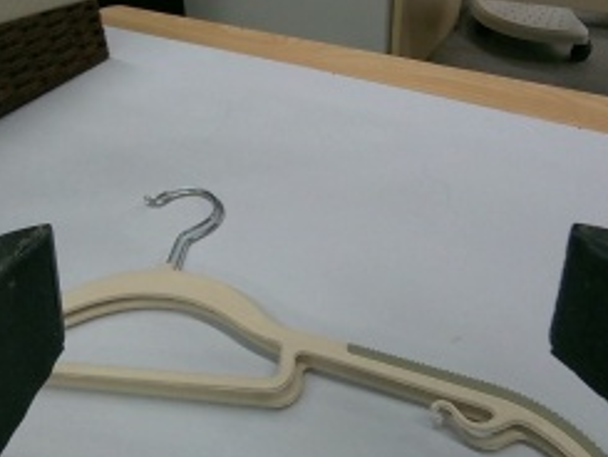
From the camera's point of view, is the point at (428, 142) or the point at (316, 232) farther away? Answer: It's the point at (428, 142).
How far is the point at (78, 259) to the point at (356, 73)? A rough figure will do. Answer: approx 32cm
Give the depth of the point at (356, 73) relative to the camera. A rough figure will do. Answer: About 52cm from the camera.
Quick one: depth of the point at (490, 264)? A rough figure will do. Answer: It's about 30cm away.
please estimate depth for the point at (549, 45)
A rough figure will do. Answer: I'd say 184cm.
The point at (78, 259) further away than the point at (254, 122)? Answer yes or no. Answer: no
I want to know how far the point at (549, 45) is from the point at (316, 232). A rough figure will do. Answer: About 182cm apart.
